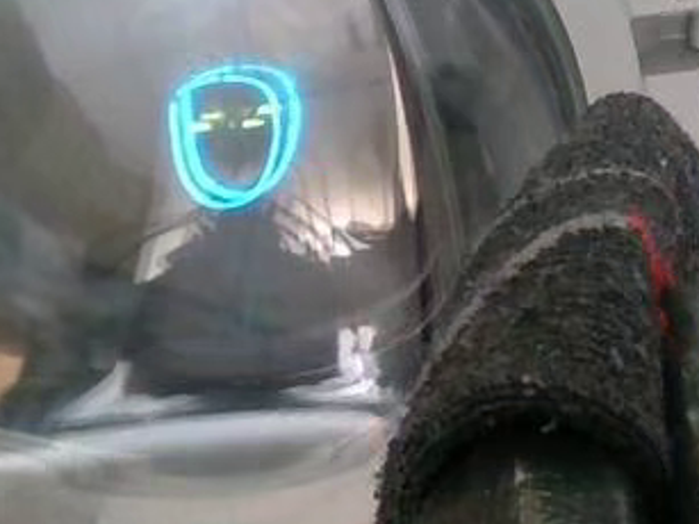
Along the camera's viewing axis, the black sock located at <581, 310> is 2.4 in out.
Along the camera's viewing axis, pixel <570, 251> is 2.6 in out.
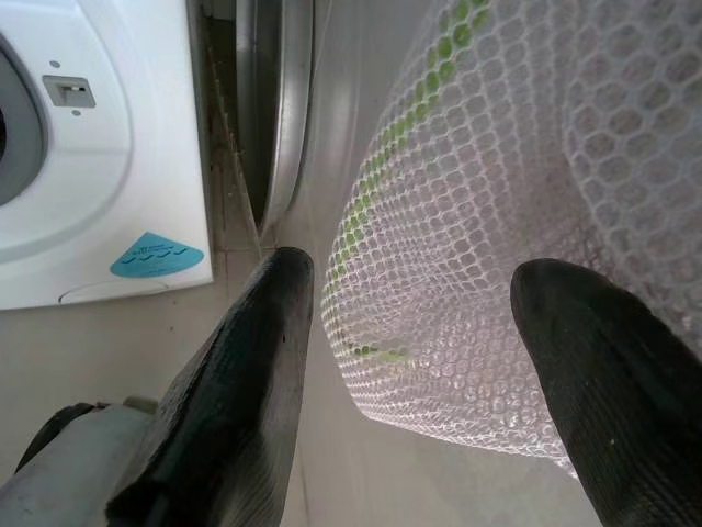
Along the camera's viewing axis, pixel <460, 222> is 5.9 in out.
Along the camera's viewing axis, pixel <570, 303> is 3.0 in out.
